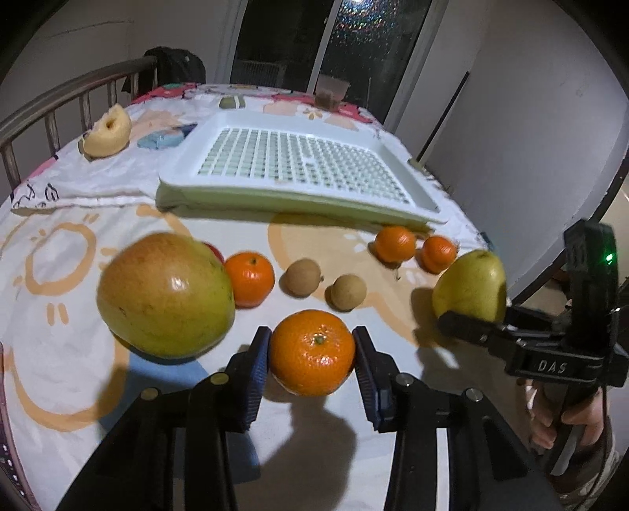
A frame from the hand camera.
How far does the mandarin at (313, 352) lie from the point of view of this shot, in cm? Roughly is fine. 9 cm
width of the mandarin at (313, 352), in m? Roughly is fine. 0.04 m
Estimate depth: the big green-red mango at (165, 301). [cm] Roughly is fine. 9 cm
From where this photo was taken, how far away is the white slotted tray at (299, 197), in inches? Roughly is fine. 8 in
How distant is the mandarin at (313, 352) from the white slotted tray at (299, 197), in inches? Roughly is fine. 6 in
